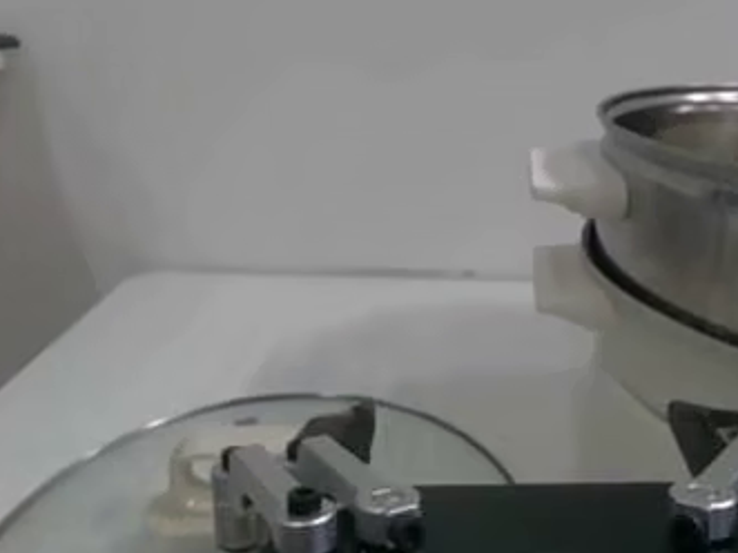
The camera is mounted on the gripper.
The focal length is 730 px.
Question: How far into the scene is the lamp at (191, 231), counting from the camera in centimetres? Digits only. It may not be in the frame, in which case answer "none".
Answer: none

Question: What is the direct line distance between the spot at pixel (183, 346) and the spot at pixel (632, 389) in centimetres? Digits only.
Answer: 38.3

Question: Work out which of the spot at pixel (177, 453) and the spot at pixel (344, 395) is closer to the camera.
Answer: spot at pixel (177, 453)

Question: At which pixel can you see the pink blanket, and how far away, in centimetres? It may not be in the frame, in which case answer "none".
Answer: none

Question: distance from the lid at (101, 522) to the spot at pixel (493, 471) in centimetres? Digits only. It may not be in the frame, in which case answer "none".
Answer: 22.1

